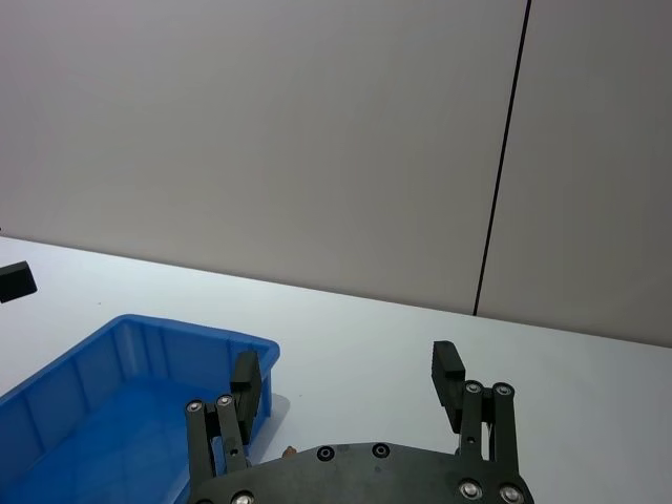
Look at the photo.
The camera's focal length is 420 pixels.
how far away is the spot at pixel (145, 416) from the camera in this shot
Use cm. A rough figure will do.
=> The spot at pixel (145, 416) is at a depth of 39 centimetres.
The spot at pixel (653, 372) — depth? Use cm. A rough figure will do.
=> The spot at pixel (653, 372) lies at roughly 46 centimetres from the camera.
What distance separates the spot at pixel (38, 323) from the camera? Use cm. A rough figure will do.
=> The camera sees the spot at pixel (38, 323) at a depth of 54 centimetres.
